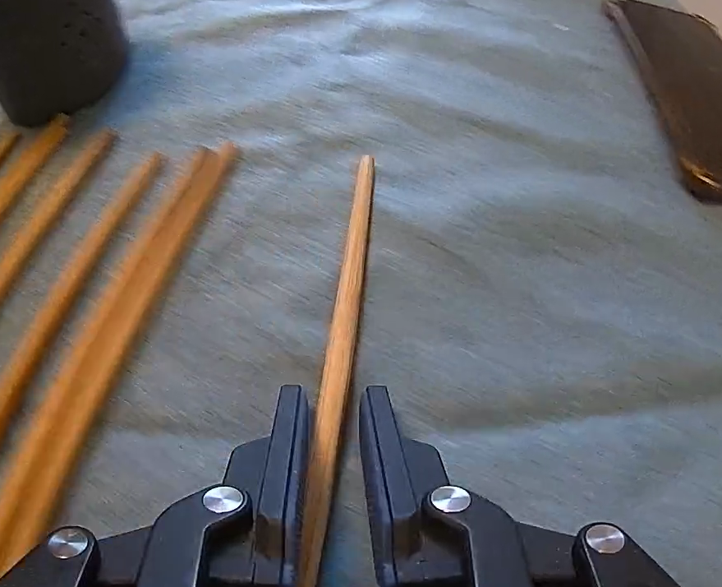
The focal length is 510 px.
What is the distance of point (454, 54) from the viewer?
211 mm

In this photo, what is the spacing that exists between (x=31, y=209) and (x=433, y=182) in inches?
6.05

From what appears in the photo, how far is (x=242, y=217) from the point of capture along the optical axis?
0.531 feet

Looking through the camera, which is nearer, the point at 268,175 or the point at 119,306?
the point at 119,306

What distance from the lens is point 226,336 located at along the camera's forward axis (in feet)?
0.457

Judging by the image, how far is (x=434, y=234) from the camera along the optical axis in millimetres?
158

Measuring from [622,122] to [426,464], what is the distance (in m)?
0.176

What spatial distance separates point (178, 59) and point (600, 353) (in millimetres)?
218

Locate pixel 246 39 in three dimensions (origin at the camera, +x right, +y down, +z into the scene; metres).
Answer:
(-0.055, -0.123, 0.219)

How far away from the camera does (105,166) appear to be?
6.92 inches

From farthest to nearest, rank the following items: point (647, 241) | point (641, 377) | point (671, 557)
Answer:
point (647, 241) > point (641, 377) > point (671, 557)

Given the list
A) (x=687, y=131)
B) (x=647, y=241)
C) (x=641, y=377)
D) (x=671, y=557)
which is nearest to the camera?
(x=671, y=557)

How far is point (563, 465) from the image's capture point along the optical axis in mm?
120

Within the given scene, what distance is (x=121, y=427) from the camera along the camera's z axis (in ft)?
0.408

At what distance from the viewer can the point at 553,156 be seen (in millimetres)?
177

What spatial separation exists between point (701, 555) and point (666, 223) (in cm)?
11.6

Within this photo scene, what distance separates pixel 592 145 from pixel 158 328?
0.173 meters

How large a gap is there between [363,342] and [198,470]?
0.185 feet

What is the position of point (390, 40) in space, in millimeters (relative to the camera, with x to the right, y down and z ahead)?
(15, -118, 216)

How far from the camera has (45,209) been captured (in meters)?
0.160

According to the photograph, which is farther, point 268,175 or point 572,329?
point 268,175

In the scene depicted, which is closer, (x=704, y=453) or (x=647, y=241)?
(x=704, y=453)

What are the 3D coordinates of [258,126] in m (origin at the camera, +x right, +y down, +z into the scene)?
(-0.039, -0.065, 0.185)
